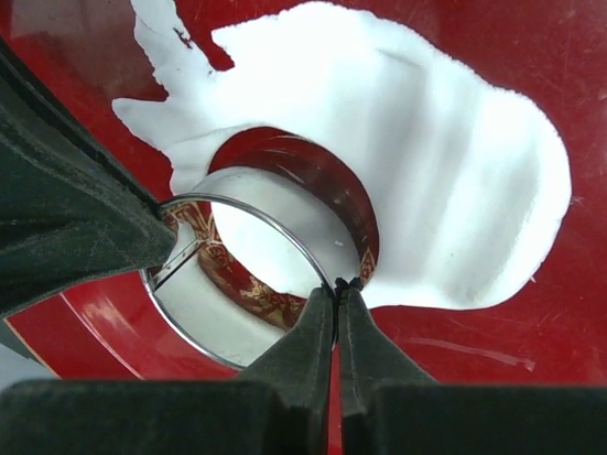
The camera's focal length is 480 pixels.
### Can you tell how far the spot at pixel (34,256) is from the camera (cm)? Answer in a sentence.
The range from the camera to the spot at pixel (34,256) is 12.2cm.

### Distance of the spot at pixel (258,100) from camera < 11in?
Yes

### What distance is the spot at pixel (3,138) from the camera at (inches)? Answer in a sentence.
Measured from the camera, the spot at pixel (3,138) is 3.4in away.

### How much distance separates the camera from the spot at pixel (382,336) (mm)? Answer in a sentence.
The estimated depth of the spot at pixel (382,336) from the camera is 100mm.

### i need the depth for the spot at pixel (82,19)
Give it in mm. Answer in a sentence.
From the lens, the spot at pixel (82,19) is about 160mm away.

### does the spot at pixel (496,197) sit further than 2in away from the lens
Yes

